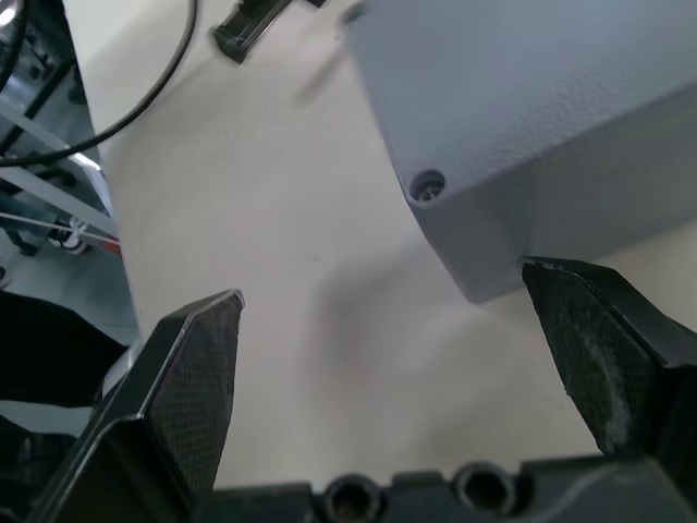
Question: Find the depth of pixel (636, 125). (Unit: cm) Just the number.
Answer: 7.2

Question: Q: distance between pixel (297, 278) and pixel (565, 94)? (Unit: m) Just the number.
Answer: 0.098

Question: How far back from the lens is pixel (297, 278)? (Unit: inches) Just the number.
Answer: 5.8

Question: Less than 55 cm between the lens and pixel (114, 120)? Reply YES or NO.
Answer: YES

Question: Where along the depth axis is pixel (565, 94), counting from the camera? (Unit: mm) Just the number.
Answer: 75

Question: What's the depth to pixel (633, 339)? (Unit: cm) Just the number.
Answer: 6.3

